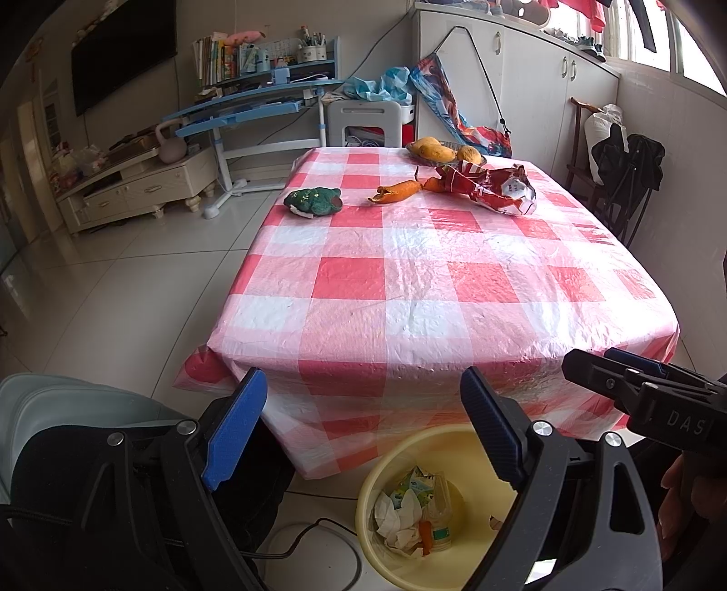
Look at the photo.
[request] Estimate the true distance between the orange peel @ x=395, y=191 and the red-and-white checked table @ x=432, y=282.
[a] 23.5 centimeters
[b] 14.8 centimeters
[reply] b
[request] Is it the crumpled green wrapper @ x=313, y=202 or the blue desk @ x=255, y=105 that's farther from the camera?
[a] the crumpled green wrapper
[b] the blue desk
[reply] b
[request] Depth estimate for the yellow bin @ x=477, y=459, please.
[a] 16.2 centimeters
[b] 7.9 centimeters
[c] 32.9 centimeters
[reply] c
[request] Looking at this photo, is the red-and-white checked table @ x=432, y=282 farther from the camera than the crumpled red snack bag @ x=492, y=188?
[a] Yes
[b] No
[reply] b
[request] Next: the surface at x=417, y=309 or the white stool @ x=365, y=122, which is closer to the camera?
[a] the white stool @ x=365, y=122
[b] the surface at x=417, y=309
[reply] b
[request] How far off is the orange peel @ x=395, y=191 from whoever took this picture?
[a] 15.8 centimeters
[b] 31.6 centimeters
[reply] b
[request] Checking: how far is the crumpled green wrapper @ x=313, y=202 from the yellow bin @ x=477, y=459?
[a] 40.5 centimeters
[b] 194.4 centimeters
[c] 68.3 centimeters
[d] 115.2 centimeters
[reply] a
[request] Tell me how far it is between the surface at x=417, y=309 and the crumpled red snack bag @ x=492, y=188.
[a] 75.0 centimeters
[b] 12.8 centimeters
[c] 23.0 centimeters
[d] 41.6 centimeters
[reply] c
